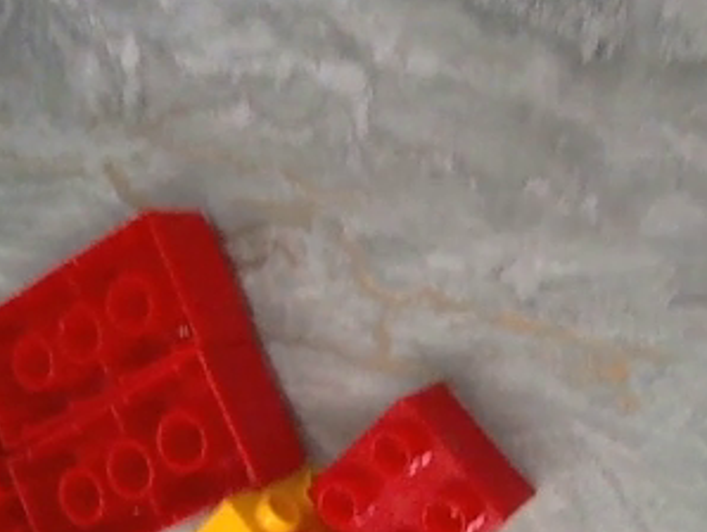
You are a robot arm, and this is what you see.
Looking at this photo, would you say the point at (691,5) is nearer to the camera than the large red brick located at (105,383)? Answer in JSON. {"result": true}
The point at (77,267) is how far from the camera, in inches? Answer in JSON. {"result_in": 8.5}
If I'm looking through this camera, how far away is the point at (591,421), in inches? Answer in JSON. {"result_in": 7.2}
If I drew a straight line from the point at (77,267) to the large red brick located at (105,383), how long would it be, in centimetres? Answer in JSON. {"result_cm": 2.7}
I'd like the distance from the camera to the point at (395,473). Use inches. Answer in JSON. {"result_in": 7.0}
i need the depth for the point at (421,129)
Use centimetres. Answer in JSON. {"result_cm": 19.8}
